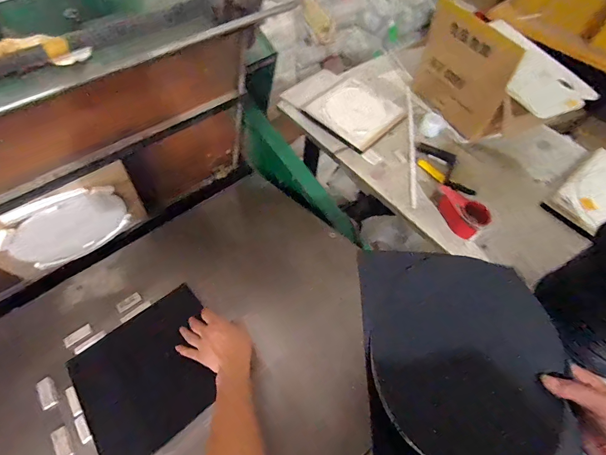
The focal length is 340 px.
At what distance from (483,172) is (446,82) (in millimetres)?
321

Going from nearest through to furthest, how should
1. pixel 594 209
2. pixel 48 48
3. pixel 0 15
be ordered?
pixel 48 48, pixel 0 15, pixel 594 209

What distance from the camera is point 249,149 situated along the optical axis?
41.01 inches

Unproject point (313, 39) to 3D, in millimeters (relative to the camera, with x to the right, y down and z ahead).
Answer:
(59, -1037, 1884)

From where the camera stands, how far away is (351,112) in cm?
110.6

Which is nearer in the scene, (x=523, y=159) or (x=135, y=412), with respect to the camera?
(x=135, y=412)

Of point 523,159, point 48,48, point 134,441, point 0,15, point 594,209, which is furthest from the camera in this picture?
point 523,159

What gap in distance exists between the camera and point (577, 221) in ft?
3.138

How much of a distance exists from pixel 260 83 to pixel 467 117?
70.0 cm

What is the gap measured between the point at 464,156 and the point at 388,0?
149.9 cm

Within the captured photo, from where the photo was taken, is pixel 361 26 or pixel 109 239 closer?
pixel 109 239

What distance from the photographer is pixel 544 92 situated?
94.9cm

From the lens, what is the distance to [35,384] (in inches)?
24.64

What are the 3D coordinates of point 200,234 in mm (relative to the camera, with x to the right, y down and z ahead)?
(-263, 17, 880)

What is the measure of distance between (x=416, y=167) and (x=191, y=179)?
67.6 cm

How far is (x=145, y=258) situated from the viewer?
0.854 m

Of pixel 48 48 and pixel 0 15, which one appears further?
pixel 0 15

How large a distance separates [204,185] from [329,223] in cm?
43.1

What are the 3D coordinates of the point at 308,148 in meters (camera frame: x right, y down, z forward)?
(0.023, -0.318, 1.381)

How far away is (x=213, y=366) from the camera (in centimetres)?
57.2

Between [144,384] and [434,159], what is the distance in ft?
3.141

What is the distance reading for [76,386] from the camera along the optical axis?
608 mm

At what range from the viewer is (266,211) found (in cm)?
86.2
